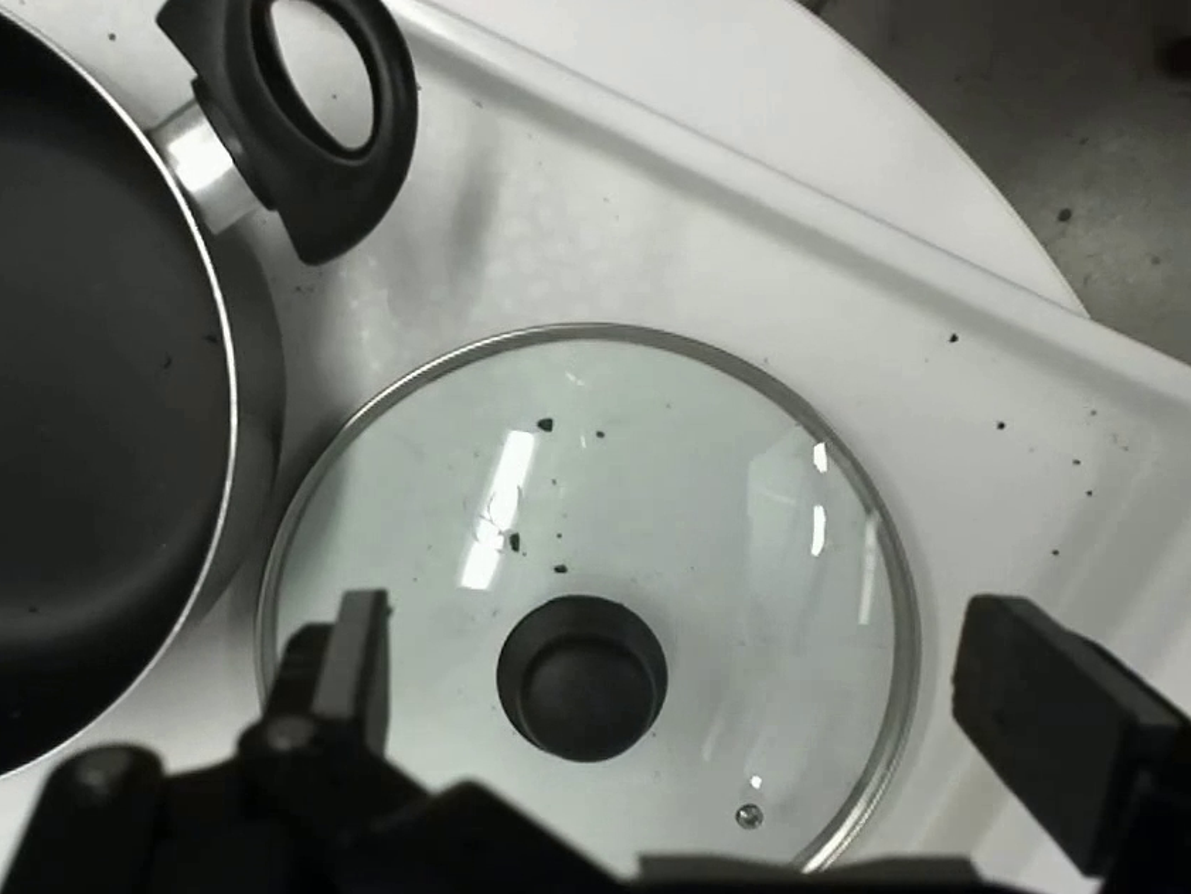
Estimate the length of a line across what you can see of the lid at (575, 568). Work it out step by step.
Actual size: about 24.5 cm
Opposite edges: (322, 455), (908, 717)
Size in the image = sqrt((908 - 322)^2 + (717 - 455)^2) = 642 px
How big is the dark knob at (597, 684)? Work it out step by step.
Actual size: about 5.9 cm
Opposite edges: (508, 640), (656, 714)
Size in the image = sqrt((656 - 508)^2 + (714 - 640)^2) = 165 px
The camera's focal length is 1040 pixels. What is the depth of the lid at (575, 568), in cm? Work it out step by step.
Depth = focal length * actual size / size in the image = 1040 * 24.5 / 642 = 39.7 cm
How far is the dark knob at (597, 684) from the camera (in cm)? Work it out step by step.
Depth = focal length * actual size / size in the image = 1040 * 5.9 / 165 = 37.2 cm
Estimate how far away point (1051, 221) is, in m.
1.091
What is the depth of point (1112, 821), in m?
0.126
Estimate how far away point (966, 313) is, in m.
0.364
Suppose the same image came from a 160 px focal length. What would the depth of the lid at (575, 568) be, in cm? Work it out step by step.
Depth = focal length * actual size / size in the image = 160 * 24.5 / 642 = 6.1 cm
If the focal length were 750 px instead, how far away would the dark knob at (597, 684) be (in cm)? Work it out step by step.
Depth = focal length * actual size / size in the image = 750 * 5.9 / 165 = 26.8 cm
